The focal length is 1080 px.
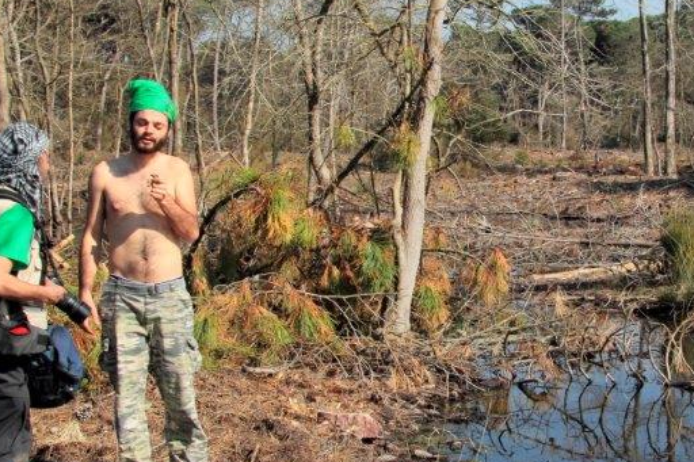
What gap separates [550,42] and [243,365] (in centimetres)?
318

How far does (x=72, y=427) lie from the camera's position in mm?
6074

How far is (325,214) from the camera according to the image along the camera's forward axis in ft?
27.6

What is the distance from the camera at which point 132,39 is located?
21339 millimetres

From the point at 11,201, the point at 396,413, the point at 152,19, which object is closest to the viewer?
the point at 11,201

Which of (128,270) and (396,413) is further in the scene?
(396,413)

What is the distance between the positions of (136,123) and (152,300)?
76cm

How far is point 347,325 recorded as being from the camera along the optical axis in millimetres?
8272

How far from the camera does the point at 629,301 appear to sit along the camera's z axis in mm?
10467

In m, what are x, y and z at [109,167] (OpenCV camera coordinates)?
(-1.02, -0.27, 4.87)

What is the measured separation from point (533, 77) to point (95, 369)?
364 centimetres

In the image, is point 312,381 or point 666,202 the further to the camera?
point 666,202

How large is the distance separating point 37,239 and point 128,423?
1.03 meters

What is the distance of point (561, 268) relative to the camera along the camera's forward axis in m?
11.1

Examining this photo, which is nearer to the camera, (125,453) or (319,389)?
(125,453)

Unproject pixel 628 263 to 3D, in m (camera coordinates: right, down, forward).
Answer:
(2.99, 0.34, 11.24)

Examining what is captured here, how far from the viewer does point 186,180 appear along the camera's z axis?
4.84 m

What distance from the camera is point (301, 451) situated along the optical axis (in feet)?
19.7

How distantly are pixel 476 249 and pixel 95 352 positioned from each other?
4.37 m

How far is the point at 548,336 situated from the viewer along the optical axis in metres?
8.80

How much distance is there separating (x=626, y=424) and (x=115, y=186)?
401 cm

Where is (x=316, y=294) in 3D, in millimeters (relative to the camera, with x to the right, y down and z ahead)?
(-221, 476, 8114)

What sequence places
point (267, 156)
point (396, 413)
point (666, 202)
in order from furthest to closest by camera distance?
point (666, 202)
point (267, 156)
point (396, 413)
